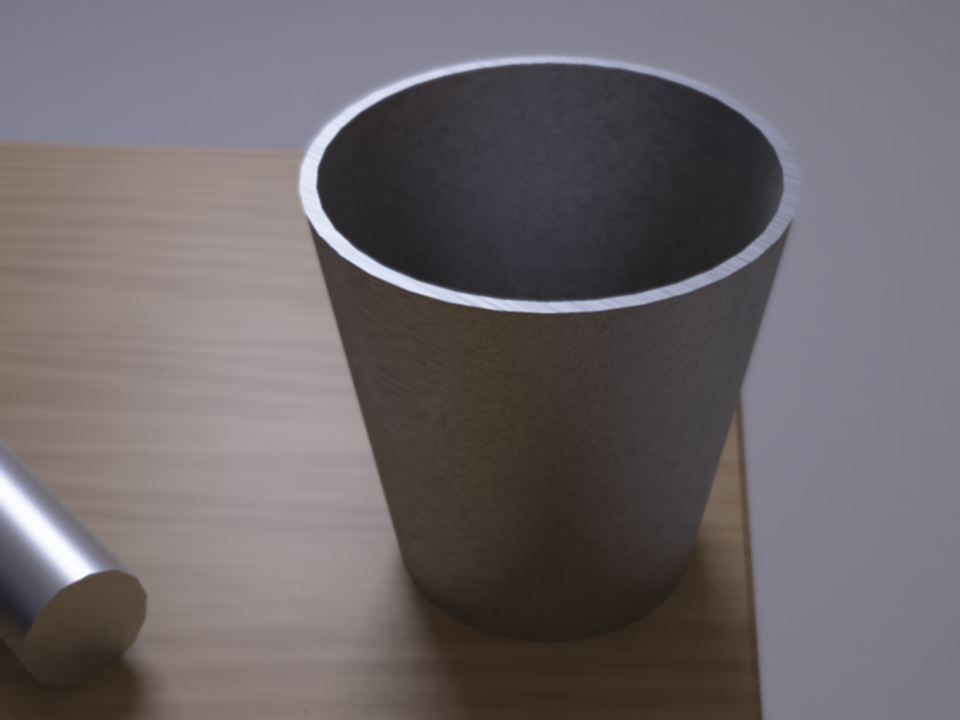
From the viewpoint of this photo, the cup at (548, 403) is 27cm away.
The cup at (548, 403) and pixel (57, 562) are 10cm apart.
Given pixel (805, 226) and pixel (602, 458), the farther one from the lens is pixel (805, 226).
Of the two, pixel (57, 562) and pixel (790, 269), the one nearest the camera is pixel (57, 562).
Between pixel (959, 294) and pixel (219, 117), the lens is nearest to pixel (959, 294).
